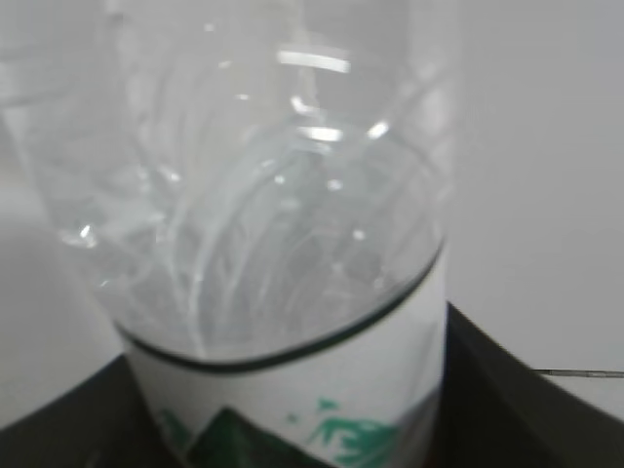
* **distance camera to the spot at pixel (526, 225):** 32.2 cm
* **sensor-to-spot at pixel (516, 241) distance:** 32.3 cm
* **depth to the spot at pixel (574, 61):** 31.6 cm
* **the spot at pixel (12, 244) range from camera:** 21.3 cm
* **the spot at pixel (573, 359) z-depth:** 31.7 cm
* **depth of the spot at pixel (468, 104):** 32.6 cm
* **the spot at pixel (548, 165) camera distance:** 31.8 cm
